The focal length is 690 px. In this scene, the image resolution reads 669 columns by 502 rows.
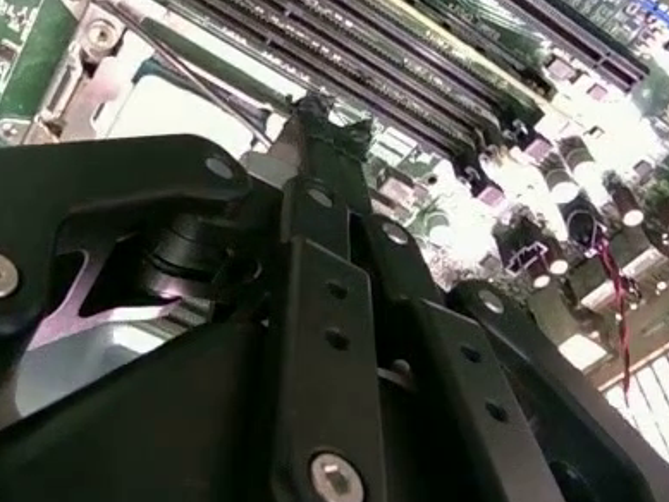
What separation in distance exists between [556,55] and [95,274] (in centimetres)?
15.4

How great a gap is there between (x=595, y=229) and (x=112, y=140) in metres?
0.17

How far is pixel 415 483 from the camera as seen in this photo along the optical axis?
8.0 cm

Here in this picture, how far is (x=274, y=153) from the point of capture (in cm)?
15.0

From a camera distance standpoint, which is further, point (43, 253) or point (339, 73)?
point (339, 73)

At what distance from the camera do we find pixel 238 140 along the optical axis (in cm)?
20.8

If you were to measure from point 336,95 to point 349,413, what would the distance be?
0.15 metres

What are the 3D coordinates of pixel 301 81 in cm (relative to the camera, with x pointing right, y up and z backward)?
(-1.0, 5.1, -20.4)

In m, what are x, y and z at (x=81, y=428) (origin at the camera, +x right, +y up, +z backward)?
(-0.024, -0.017, -0.064)

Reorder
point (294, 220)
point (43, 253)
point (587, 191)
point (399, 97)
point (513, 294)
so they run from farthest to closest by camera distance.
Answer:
point (513, 294) > point (587, 191) > point (399, 97) > point (294, 220) > point (43, 253)

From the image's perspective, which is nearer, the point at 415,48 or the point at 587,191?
the point at 415,48

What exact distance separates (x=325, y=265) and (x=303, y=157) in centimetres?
4.6

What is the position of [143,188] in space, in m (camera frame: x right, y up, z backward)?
(-0.027, 0.009, -0.096)

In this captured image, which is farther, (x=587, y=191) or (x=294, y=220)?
(x=587, y=191)

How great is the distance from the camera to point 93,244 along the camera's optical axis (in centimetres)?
9.2

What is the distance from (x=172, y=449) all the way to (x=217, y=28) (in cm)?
15.1

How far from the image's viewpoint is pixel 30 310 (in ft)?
0.23

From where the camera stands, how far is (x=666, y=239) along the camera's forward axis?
0.24 metres

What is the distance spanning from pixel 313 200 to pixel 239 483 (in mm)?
60

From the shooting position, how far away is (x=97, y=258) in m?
0.10

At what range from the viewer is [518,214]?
0.24 m

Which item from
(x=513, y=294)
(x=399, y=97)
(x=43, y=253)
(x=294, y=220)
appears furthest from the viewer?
(x=513, y=294)

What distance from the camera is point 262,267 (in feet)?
0.35
